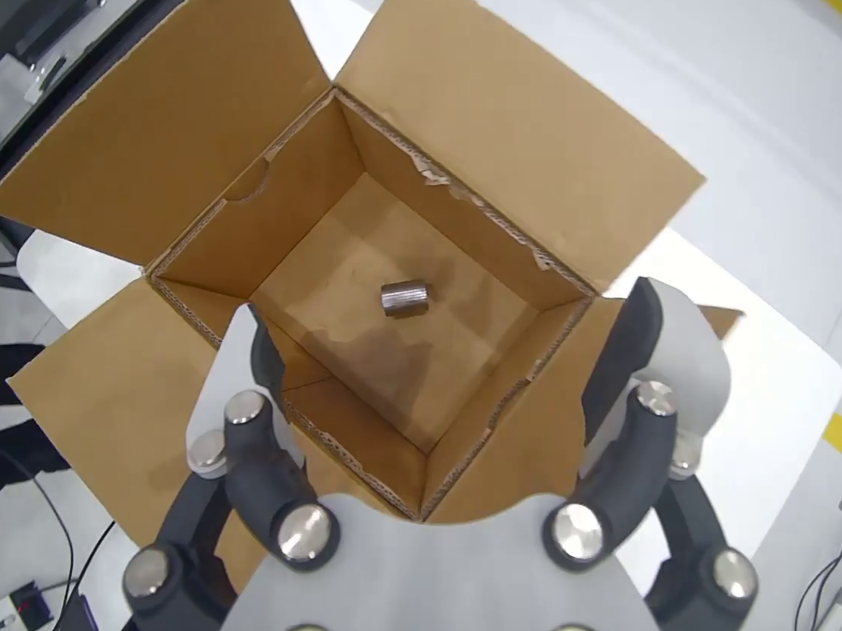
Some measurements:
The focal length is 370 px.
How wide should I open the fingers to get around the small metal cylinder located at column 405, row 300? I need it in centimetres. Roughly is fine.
I'd estimate 6 cm.
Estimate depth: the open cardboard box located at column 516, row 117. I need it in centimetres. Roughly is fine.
That's 29 cm.
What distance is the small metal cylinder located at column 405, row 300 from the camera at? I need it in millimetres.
Looks like 419 mm.
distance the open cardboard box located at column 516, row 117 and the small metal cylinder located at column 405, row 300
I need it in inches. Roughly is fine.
Looks like 9 in.
